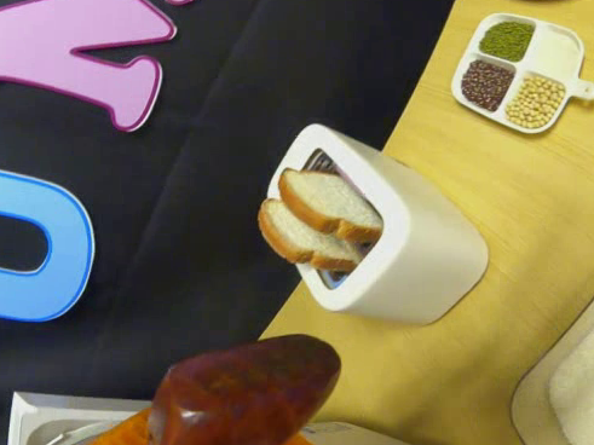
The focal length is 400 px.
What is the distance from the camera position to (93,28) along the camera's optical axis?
0.402 m

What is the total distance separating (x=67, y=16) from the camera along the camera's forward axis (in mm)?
378

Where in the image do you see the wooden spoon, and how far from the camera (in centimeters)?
(238, 417), 6.9 centimeters

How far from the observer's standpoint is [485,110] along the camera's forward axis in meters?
0.416

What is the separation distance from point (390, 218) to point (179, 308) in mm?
470

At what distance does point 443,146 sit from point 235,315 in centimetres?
48.8

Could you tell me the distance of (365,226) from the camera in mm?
329

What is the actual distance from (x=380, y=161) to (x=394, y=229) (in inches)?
5.15

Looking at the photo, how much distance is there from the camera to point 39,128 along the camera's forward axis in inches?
16.96

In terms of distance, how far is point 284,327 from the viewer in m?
0.660

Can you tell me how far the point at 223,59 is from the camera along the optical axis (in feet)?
1.627

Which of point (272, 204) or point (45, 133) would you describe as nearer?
point (272, 204)

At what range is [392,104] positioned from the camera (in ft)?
2.081

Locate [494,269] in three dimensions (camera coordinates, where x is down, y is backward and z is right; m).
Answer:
(0.052, -0.378, 0.216)

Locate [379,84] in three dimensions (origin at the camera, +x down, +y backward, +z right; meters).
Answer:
(-0.257, -0.607, 0.150)

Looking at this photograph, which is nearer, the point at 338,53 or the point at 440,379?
the point at 440,379

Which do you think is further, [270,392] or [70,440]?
[70,440]

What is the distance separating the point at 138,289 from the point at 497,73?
0.649 metres
